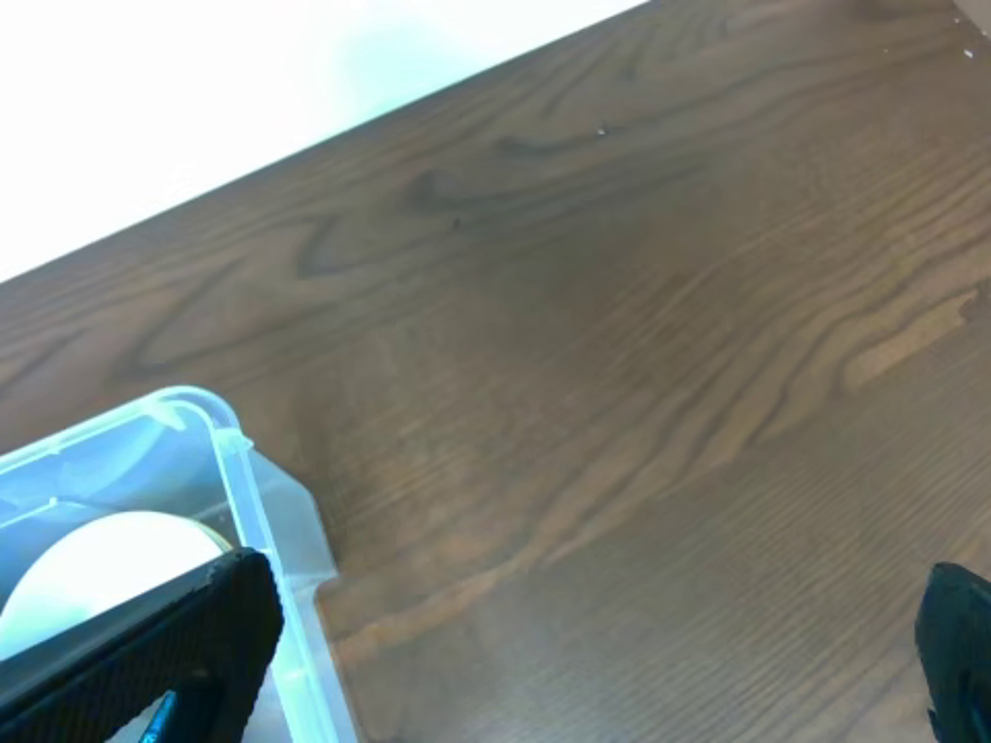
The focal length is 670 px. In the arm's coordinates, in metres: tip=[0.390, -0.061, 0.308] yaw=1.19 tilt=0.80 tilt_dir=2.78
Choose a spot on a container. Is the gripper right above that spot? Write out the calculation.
Container: pixel (162, 457)
Going straight down, the gripper lands at: (603, 624)
Error right in the image ≈ -0.215 m
Error up in the image ≈ 0.073 m
Image right, in the arm's axes = (cos(yaw), sin(yaw)) = (cos(1.19), sin(1.19)) = (0.372, 0.928)
Image up, in the arm's axes = (-sin(yaw), cos(yaw)) = (-0.928, 0.372)
Move = error right * image right + error up * image up = -0.215 * (0.372, 0.928) + 0.073 * (-0.928, 0.372) = (-0.148, -0.172) m
Target = tip + move = (0.390, -0.061) + (-0.148, -0.172) = (0.242, -0.233) m
Length of the move = sqrt((-0.148)^2 + (-0.172)^2) = 0.227 m
Lined up (within 0.02 m)? 0.227 >= 0.02, so no
